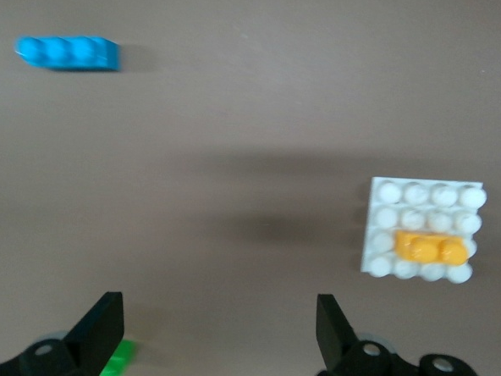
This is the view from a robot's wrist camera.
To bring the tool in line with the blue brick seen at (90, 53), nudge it left.
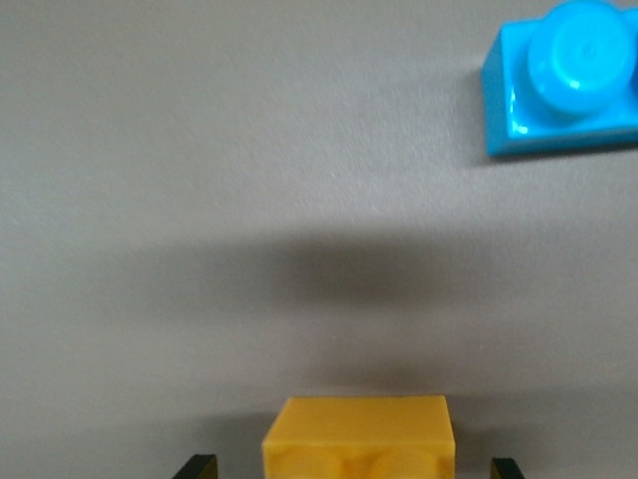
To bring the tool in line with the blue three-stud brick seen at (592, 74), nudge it right.
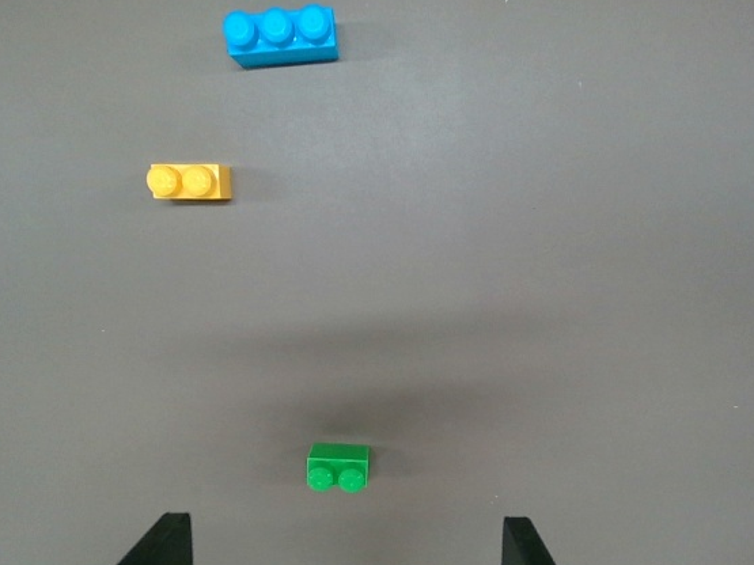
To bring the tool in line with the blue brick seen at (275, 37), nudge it left.
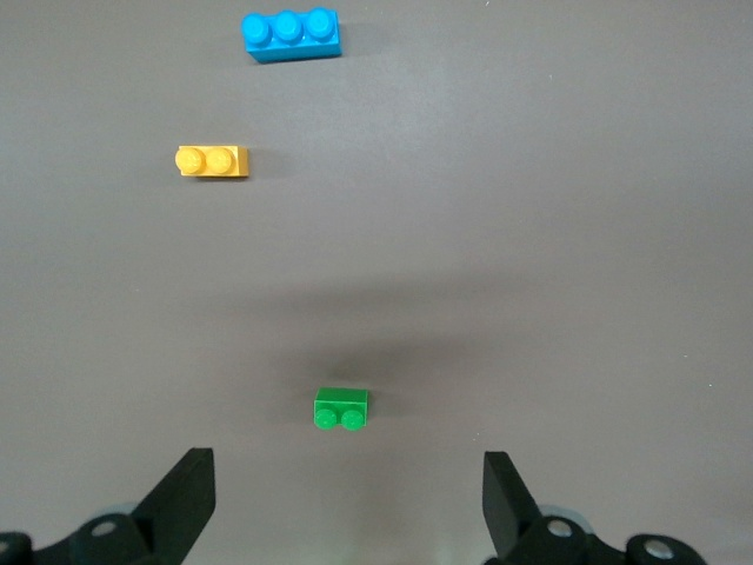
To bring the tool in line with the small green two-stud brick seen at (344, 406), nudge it left.
